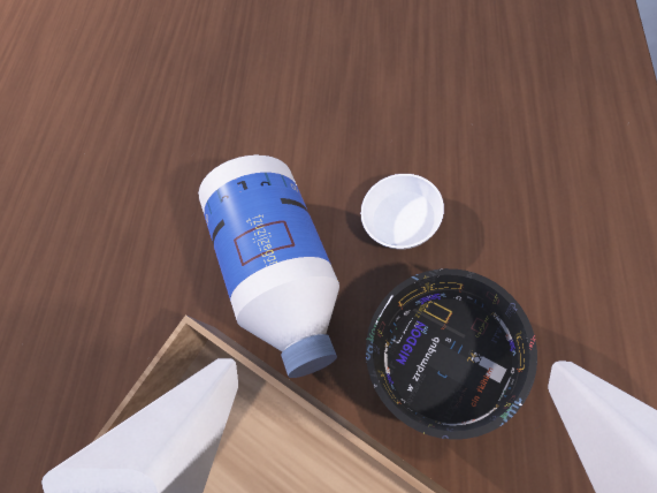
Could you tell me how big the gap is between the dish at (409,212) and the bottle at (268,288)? ~32 millimetres.
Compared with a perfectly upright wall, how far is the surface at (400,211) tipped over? ~90°.
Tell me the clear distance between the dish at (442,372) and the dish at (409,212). ~29 millimetres.
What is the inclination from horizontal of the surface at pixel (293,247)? ~37°.
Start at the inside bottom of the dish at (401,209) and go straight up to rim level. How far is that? ~14 millimetres.
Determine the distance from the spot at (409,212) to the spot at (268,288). ~121 millimetres.
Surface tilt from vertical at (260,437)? ~90°.
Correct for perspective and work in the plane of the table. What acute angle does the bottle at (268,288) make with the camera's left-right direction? ~68°.
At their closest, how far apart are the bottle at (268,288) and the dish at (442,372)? ~19 millimetres.
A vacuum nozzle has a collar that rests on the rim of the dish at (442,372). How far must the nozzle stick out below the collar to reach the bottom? ~37 millimetres.
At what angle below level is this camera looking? ~63°.
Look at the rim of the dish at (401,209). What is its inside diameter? ~54 millimetres.
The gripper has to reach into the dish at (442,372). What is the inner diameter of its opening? ~84 millimetres.
